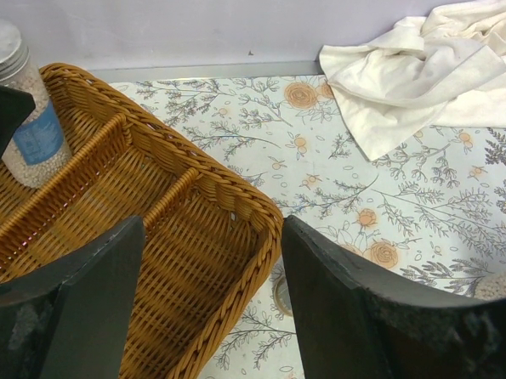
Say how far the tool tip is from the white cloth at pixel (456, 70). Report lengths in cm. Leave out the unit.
32.6
